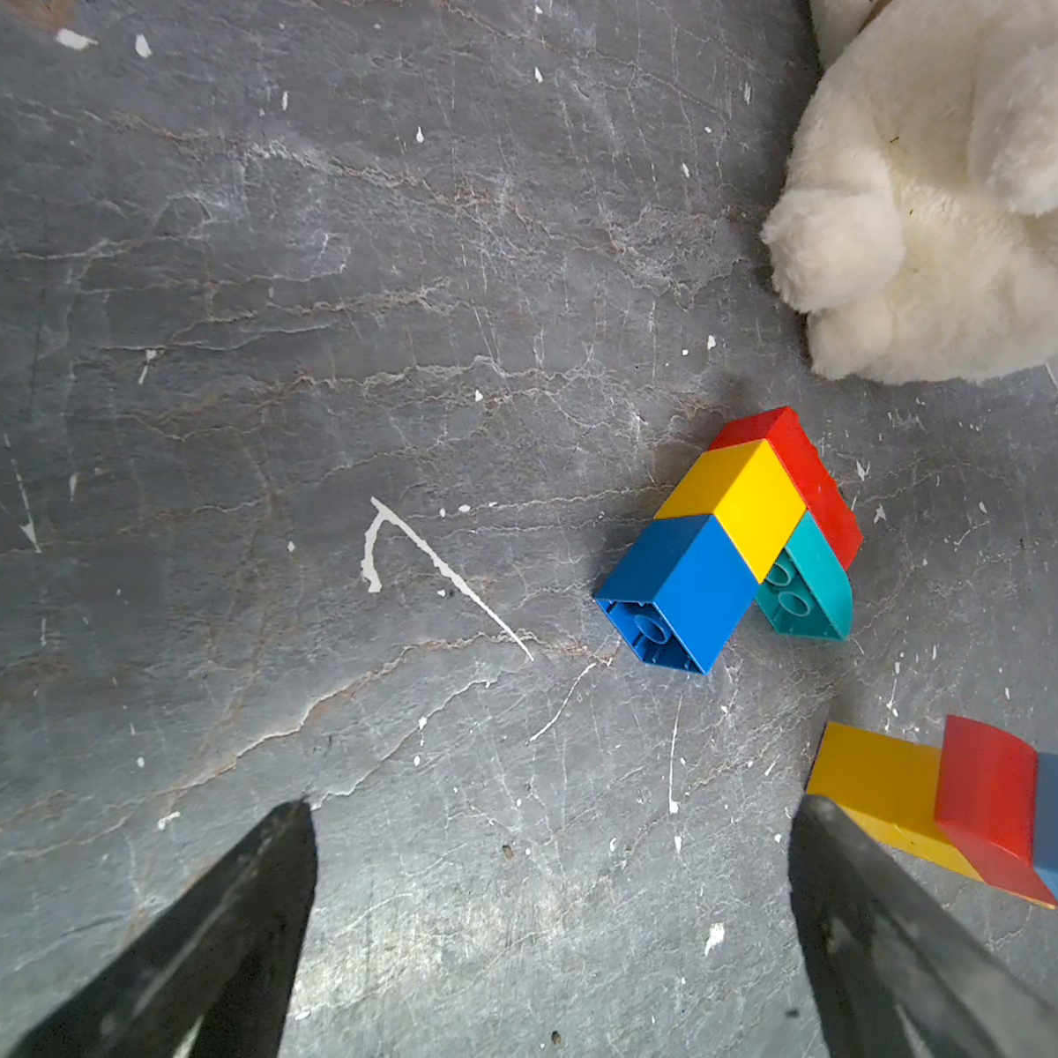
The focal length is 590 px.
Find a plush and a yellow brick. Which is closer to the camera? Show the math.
Plush: at (997, 273), depth: about 24.0 cm
Yellow brick: at (739, 487), depth: about 20.5 cm
Compare the depths: 20.5 < 24.0
Closer: yellow brick
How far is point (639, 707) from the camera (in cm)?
21.4
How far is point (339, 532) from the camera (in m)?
0.166
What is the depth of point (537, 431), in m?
0.202
